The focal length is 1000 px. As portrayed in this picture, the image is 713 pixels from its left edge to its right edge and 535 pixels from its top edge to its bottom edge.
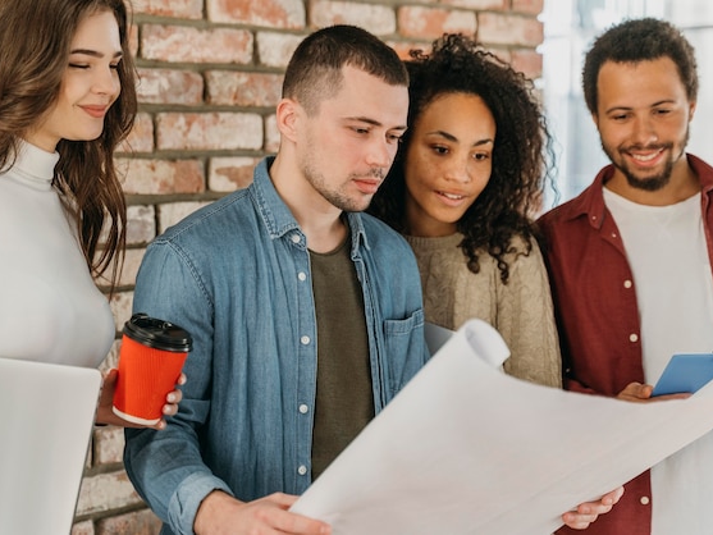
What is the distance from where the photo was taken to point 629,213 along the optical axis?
78.0 inches

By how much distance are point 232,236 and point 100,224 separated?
24cm

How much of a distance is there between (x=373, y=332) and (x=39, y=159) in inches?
22.1

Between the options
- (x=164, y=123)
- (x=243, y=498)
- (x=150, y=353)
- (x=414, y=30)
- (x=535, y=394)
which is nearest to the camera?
(x=535, y=394)

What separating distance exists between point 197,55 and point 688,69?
978 millimetres

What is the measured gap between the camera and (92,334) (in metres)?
1.43

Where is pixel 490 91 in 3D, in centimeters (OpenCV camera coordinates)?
(25, -33, 186)

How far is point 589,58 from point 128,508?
4.31 ft

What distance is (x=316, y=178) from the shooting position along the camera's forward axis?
5.03 feet

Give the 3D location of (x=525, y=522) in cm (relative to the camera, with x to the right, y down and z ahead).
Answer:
(22, 33, 128)

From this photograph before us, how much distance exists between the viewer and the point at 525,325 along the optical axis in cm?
180

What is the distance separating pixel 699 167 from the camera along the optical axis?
1.98 meters

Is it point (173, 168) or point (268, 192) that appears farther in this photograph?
point (173, 168)

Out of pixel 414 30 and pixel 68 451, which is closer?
pixel 68 451

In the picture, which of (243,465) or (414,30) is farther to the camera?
(414,30)

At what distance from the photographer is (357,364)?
155 cm

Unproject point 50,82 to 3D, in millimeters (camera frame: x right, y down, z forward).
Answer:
(-413, -250, 1345)

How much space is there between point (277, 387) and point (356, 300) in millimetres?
210

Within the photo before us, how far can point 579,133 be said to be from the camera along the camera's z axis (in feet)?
13.4

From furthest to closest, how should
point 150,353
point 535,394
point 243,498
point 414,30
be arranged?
point 414,30
point 243,498
point 150,353
point 535,394

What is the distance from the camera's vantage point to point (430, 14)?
2402 mm

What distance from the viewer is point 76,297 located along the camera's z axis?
1.40 m

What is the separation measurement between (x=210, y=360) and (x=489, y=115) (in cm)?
74
